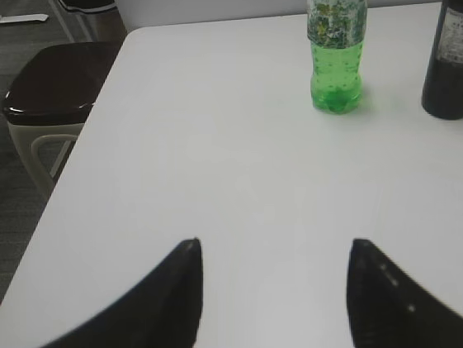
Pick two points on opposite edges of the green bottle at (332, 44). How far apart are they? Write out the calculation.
Actual span ≈ 5.0 cm
Edge pixels: (310, 44), (362, 44)
Span in the image = 362 - 310 = 52 px
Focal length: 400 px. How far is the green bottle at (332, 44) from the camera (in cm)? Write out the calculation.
Depth = focal length · actual span / span in the image = 400 · 5.0 / 52 = 38.5 cm
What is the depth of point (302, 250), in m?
0.342
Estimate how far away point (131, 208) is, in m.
0.387
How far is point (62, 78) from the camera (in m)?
0.778
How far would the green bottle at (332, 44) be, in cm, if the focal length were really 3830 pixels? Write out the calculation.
Depth = focal length · actual span / span in the image = 3830 · 5.0 / 52 = 368.3 cm
